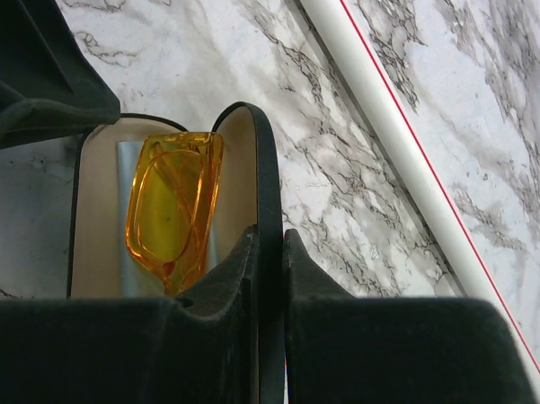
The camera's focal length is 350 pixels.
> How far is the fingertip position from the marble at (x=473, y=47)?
28.3 cm
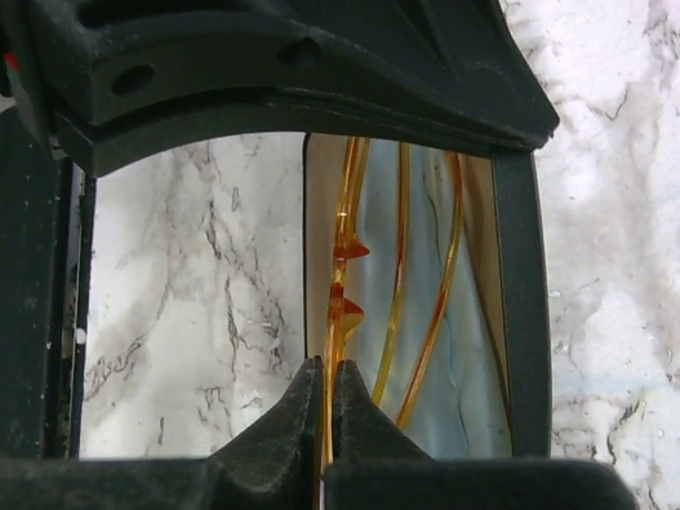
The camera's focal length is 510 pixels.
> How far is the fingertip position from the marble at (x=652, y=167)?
15.8 cm
